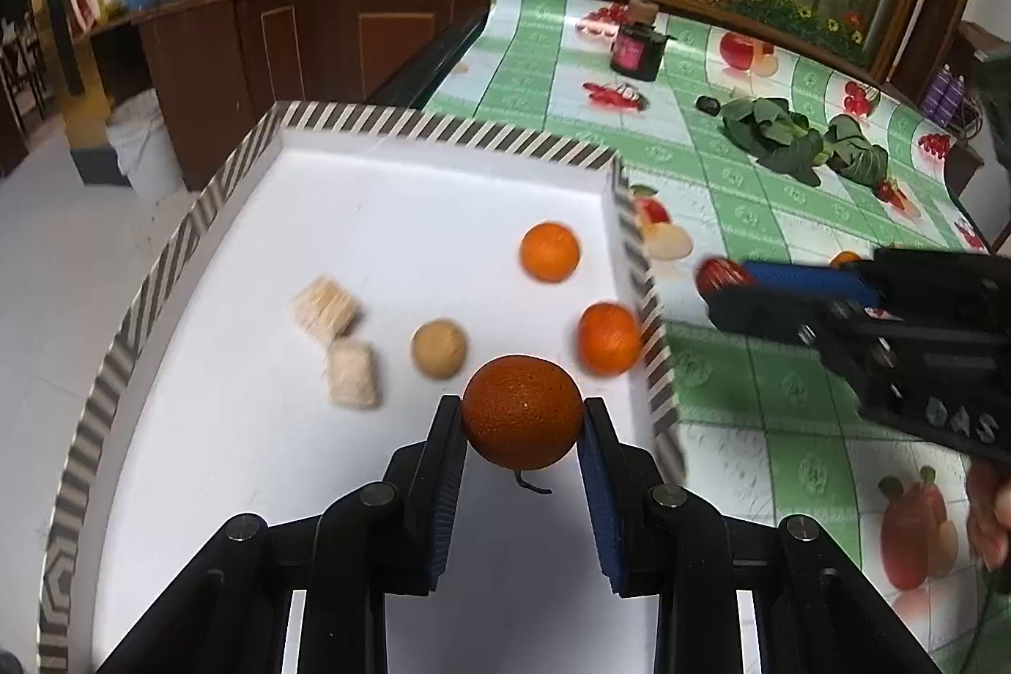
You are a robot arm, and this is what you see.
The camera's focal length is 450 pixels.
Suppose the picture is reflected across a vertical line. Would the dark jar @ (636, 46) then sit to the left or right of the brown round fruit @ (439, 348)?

Left

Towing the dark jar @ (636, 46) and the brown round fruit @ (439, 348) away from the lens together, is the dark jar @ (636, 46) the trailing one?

No

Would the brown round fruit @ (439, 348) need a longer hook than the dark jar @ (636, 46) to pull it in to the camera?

No

